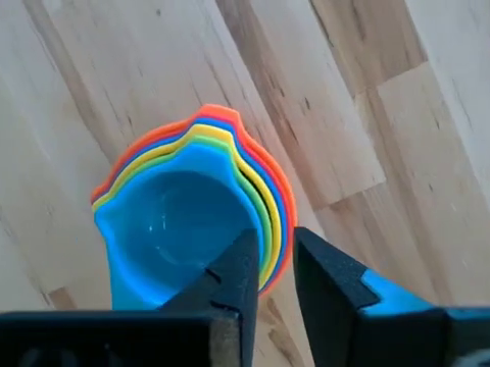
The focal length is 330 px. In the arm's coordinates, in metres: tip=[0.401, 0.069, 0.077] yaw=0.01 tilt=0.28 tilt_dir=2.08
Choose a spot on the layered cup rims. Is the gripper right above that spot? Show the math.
Layered cup rims: pixel (271, 229)
Spot straight below the gripper: (281, 226)
Gap right in the picture ≈ -0.004 m
Gap up in the picture ≈ -0.002 m
Picture right, in the arm's axes = (cos(yaw), sin(yaw)) = (cos(0.01), sin(0.01)) = (1.000, 0.010)
Picture up, in the arm's axes = (-sin(yaw), cos(yaw)) = (-0.010, 1.000)
Move = gap right × picture right + gap up × picture up = -0.004 × (1.000, 0.010) + (-0.002) × (-0.010, 1.000) = (-0.004, -0.002) m
Target = tip + move = (0.401, 0.069) + (-0.004, -0.002) = (0.397, 0.067) m
Distance to move = √((-0.004)² + (-0.002)²) = 0.004 m
Lined up (within 0.02 m)? 0.004 < 0.02, so yes
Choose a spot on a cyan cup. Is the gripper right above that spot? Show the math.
Cyan cup: pixel (169, 234)
Spot straight below the gripper: (281, 226)
Gap right in the picture ≈ -0.047 m
Gap up in the picture ≈ -0.007 m
Picture right, in the arm's axes = (cos(yaw), sin(yaw)) = (cos(0.01), sin(0.01)) = (1.000, 0.010)
Picture up, in the arm's axes = (-sin(yaw), cos(yaw)) = (-0.010, 1.000)
Move = gap right × picture right + gap up × picture up = -0.047 × (1.000, 0.010) + (-0.007) × (-0.010, 1.000) = (-0.047, -0.007) m
Target = tip + move = (0.401, 0.069) + (-0.047, -0.007) = (0.354, 0.062) m
Distance to move = √((-0.047)² + (-0.007)²) = 0.048 m
Lined up (within 0.02 m)? 0.048 ≥ 0.02, so no
